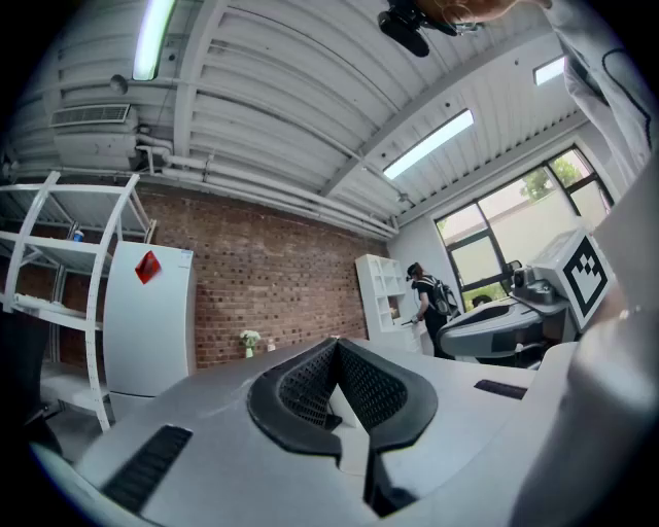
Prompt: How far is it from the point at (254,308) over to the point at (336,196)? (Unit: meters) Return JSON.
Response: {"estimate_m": 2.01}

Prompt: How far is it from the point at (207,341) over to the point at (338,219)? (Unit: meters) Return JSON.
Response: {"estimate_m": 2.29}

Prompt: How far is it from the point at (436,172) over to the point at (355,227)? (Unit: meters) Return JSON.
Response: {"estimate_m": 1.66}

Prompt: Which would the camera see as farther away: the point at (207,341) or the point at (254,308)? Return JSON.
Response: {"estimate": "point at (254,308)"}

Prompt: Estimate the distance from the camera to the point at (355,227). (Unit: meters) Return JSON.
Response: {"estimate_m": 2.75}

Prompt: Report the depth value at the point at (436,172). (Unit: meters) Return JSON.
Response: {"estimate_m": 2.04}

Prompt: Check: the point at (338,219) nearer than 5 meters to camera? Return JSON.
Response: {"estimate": true}

